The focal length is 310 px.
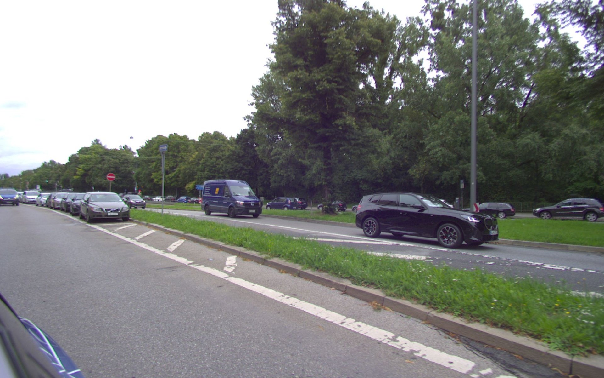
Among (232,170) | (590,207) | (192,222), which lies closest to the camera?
(192,222)

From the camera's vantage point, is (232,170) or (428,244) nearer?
(428,244)

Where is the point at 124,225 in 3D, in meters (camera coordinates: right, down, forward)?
(-7.40, 1.55, 13.43)

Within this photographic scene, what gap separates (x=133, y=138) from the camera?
46.5m

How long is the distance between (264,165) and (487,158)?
37.2 m

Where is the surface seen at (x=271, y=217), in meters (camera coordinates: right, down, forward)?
(-1.77, 1.97, 21.32)

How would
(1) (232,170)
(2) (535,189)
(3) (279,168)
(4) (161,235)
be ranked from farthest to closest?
(1) (232,170) > (3) (279,168) > (2) (535,189) > (4) (161,235)

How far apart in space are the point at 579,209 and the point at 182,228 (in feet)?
98.6

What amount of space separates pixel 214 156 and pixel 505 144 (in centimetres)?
5434

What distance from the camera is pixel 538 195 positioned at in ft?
115

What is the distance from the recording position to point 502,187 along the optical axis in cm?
3571

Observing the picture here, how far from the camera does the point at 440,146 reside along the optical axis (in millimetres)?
34472

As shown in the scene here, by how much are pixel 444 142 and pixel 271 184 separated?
102 ft

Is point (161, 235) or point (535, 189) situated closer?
point (161, 235)

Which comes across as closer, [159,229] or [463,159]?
[159,229]

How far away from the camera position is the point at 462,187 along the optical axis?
1462 inches

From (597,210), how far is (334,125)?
22.1 metres

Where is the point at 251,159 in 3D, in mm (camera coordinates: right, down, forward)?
(-9017, -5532, 61975)

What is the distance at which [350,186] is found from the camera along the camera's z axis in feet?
163

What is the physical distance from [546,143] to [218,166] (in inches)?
2180

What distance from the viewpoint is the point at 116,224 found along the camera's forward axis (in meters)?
14.0

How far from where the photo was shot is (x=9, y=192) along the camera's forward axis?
1509 inches

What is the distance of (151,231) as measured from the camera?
37.1ft
